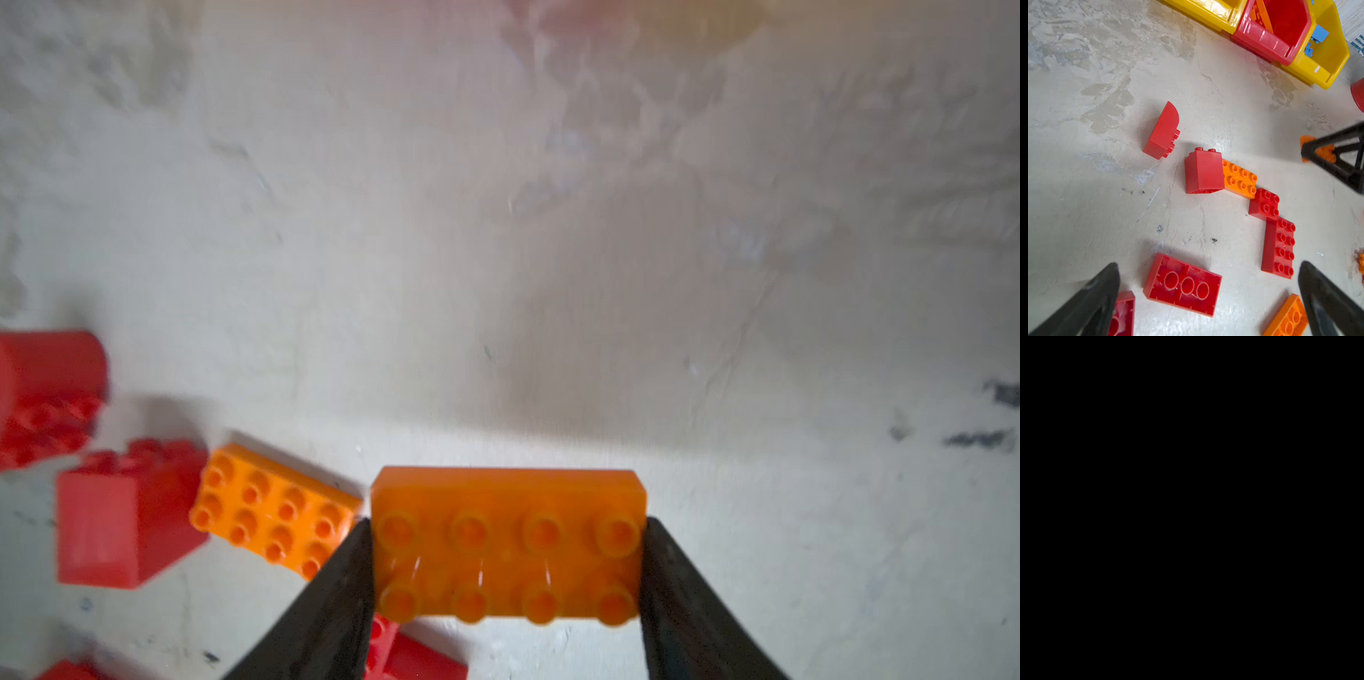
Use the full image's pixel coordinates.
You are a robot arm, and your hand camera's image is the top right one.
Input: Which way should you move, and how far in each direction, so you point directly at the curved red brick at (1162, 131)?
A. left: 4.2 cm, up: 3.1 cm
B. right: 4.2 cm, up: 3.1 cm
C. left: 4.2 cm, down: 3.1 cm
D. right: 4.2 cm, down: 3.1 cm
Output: A.
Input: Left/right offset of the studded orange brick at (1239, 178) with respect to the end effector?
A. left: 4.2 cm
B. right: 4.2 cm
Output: B.
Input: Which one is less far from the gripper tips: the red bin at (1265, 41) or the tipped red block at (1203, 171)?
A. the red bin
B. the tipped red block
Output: B.
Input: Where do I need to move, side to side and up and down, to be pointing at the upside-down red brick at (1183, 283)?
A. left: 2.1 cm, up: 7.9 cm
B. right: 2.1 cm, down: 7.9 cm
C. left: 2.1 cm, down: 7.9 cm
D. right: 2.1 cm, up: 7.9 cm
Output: C.
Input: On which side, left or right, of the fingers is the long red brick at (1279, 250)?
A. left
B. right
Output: B.
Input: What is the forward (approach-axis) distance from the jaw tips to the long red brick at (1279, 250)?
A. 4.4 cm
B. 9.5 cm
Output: B.
